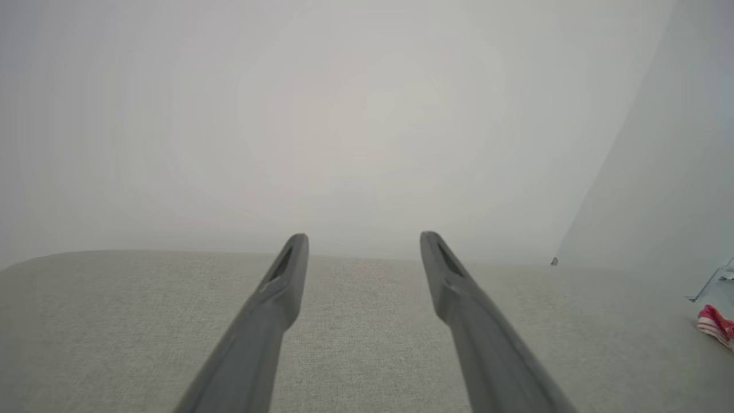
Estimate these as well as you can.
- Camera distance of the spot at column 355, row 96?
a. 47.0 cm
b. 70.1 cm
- a. 47.0 cm
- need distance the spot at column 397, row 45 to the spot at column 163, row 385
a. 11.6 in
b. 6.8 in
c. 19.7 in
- c. 19.7 in
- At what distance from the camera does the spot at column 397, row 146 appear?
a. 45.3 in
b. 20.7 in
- b. 20.7 in
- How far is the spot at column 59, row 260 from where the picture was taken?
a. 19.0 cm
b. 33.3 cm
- b. 33.3 cm
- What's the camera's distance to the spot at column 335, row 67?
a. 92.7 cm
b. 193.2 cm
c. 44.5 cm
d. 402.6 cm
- c. 44.5 cm
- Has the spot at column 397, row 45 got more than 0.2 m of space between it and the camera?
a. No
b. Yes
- b. Yes
